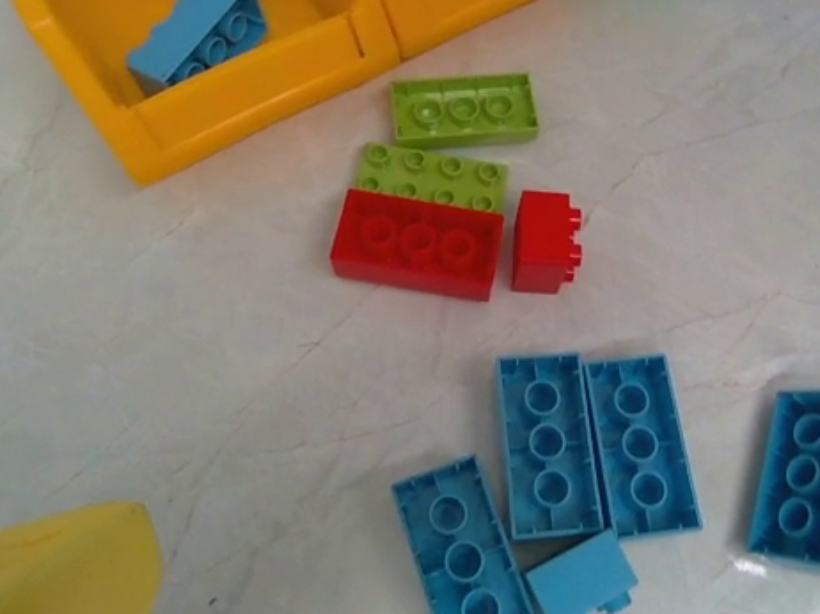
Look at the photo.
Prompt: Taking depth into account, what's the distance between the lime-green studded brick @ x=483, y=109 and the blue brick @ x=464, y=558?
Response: Roughly 19.1 centimeters

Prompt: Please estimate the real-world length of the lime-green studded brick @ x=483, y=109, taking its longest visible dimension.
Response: Roughly 6.4 centimeters

